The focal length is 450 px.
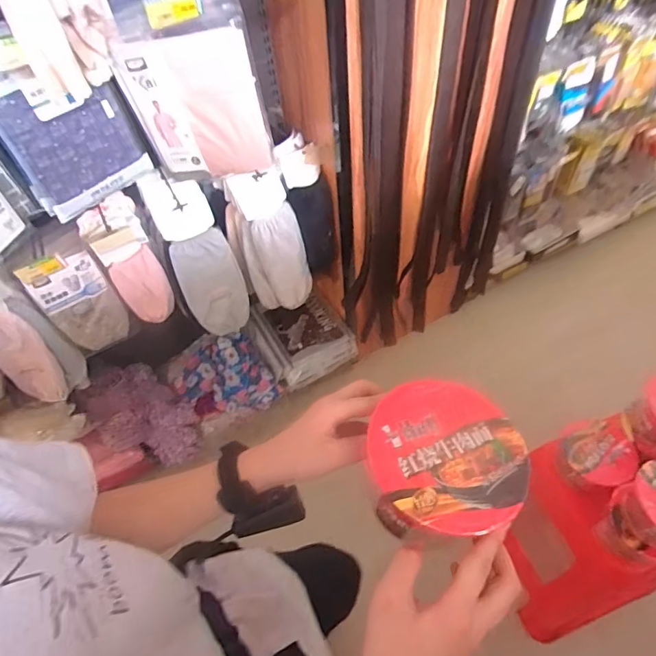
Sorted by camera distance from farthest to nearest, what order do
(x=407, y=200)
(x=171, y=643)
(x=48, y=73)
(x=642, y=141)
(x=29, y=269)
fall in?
1. (x=642, y=141)
2. (x=407, y=200)
3. (x=29, y=269)
4. (x=48, y=73)
5. (x=171, y=643)

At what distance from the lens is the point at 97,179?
887 mm

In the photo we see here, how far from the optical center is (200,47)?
0.808m

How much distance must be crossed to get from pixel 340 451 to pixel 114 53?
0.807 meters

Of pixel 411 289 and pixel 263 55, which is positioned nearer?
pixel 263 55

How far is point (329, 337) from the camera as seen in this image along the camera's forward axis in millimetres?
1488

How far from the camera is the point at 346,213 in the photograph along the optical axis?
1.227 metres

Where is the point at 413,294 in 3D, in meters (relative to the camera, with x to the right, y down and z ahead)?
(0.277, -0.108, 1.469)

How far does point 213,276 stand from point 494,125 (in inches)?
32.77

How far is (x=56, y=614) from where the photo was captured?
0.258 meters

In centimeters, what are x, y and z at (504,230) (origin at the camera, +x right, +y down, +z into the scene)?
(67.1, -37.1, 172.4)

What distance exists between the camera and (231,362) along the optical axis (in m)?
1.404

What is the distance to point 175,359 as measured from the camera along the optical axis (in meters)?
1.511

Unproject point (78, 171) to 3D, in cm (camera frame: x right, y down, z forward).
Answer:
(-47.3, -29.6, 86.0)

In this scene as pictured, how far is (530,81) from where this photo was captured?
111.1 centimetres

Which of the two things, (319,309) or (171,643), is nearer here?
(171,643)

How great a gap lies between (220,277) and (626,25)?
1.447 meters

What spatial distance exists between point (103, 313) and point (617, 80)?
1.593 metres

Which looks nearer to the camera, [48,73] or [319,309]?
[48,73]

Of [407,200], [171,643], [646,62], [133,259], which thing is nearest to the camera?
[171,643]

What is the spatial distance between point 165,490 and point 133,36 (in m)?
0.790

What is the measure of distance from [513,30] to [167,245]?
3.017 feet

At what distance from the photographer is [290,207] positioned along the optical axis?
1.116 metres
